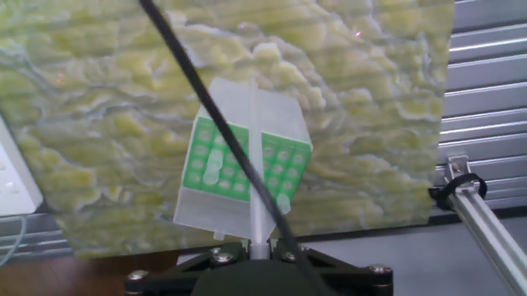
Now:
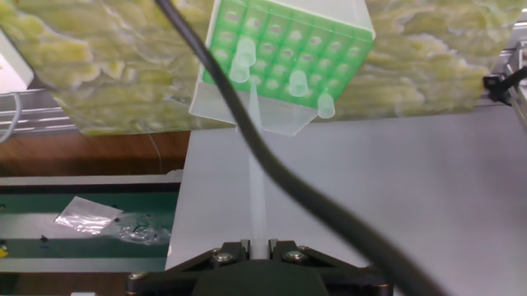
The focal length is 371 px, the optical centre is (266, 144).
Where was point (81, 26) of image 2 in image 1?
[90, 157]
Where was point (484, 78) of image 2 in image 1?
[429, 190]
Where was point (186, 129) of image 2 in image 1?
[172, 249]
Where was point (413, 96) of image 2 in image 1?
[373, 208]
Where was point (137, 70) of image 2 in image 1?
[132, 192]
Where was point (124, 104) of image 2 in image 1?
[118, 224]
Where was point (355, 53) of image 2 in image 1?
[299, 159]
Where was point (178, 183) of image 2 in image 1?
out of view
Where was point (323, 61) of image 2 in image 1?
[276, 166]
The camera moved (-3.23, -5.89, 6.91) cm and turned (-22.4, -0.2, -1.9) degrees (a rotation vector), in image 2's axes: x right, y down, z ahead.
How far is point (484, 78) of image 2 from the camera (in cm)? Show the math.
Same point in image 1: (429, 190)
Lens distortion: small
Corrected for the turn = (429, 190) rotated by (22.4, 0.2, 1.9) degrees = (436, 48)
Shift in x = 436 - 484 = -48 px
Pixels from centre = 436 - 266 = 170 px
Depth = (focal length * move right - pixels from centre * move ahead) / shift = (371 * (-3.23) - 170 * 6.91) / (-48) = (-1198.33 - 1174.7) / (-48) = -2373.03 / (-48) = 49.4 cm
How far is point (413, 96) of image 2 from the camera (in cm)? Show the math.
Same point in image 1: (373, 208)
Lens distortion: small
Corrected for the turn = (373, 208) rotated by (22.4, 0.2, 1.9) degrees = (376, 65)
Shift in x = 376 - 413 = -37 px
Pixels from centre = 376 - 266 = 110 px
Depth = (focal length * move right - pixels from centre * move ahead) / shift = (371 * (-3.23) - 110 * 6.91) / (-37) = (-1198.33 - 760.1) / (-37) = -1958.43 / (-37) = 52.9 cm
